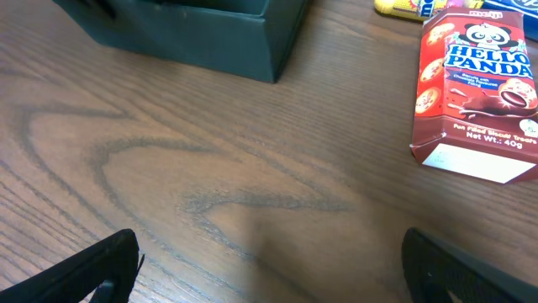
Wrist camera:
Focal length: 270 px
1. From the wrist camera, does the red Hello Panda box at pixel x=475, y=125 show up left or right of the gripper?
right
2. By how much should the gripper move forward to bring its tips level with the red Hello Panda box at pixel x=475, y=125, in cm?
9.2 centimetres
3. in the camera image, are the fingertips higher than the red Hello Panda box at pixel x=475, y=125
no
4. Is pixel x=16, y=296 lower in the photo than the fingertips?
yes
